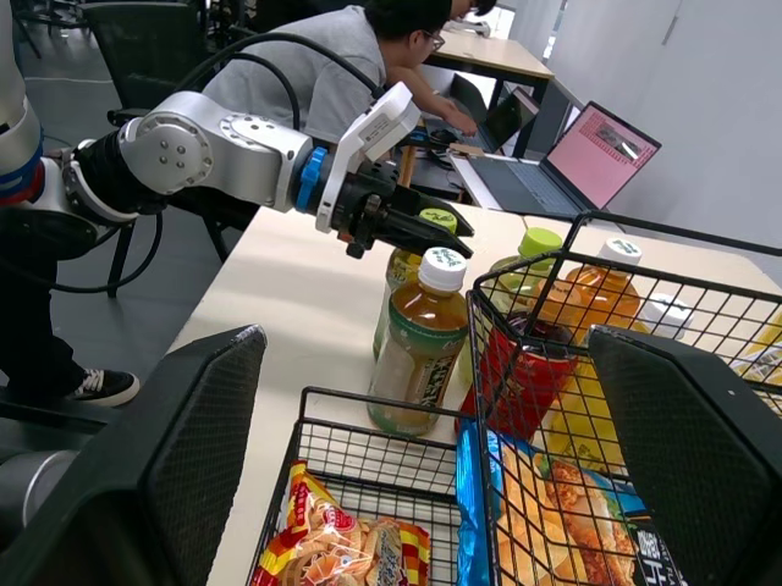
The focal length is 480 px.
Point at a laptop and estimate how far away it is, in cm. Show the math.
Pixel: (601, 151)
Edges: (498, 202), (642, 132)
Span in pixels = √((642 - 498)² + (202 - 132)²) = 160 px
Real span ≈ 37.8 cm
Distance = focal length × real span / span in pixels = 480 × 37.8 / 160 = 113.4 cm
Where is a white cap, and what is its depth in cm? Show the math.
Pixel: (444, 267)
Edges: (421, 264), (463, 274)
Span in pixels = √((463 - 421)² + (274 - 264)²) = 43 px
Real span ≈ 2.7 cm
Distance = focal length × real span / span in pixels = 480 × 2.7 / 43 = 30.1 cm
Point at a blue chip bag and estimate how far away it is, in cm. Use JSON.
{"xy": [577, 552], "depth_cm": 23.2}
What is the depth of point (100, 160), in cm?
34.3
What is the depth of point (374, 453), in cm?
35.1
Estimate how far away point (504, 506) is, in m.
0.252
